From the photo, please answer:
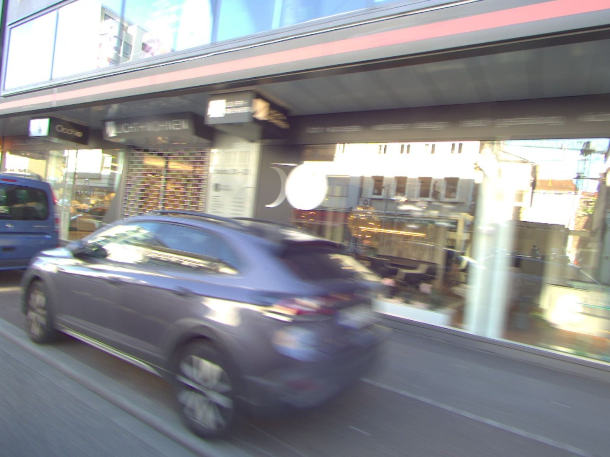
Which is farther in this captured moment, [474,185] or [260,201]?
[474,185]

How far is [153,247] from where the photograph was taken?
309 cm

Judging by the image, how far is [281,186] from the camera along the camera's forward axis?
7446 millimetres

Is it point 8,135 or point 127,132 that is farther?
point 8,135

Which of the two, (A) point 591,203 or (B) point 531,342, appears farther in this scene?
(A) point 591,203

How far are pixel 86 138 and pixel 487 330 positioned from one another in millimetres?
10788

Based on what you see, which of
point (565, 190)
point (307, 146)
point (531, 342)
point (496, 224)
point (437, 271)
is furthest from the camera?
point (437, 271)

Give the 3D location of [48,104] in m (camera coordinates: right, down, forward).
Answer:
(-6.07, -2.83, 9.21)

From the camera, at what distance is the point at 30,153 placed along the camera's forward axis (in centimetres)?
1567

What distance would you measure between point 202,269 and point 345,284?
109 cm

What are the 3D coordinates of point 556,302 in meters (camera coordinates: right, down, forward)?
(4.87, 1.38, 7.07)

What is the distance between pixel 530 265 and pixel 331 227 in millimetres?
5985

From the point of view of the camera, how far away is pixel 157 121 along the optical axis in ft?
28.3

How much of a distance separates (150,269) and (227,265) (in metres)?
0.71

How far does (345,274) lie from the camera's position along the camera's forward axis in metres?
2.86

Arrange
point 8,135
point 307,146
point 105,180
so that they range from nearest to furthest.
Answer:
point 307,146
point 8,135
point 105,180

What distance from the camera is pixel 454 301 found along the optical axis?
9.20 metres

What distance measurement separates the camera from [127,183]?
10363mm

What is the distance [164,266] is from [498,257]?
455 centimetres

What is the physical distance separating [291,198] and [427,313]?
320cm

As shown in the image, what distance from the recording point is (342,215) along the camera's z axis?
42.2ft

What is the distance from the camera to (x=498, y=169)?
5.43 meters

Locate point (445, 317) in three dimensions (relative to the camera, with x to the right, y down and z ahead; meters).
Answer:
(2.27, 1.39, 5.99)
